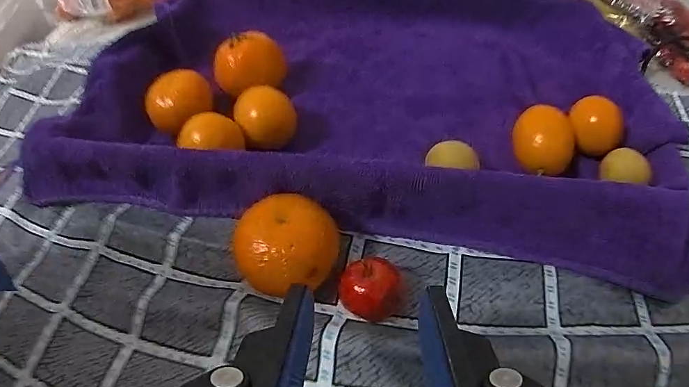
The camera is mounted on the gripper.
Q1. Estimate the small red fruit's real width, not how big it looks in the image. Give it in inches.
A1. 1.0 inches

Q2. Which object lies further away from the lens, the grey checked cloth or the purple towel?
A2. the purple towel

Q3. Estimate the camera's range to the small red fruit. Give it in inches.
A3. 6.1 inches

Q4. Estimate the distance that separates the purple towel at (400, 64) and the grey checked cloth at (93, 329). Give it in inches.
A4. 9.4 inches

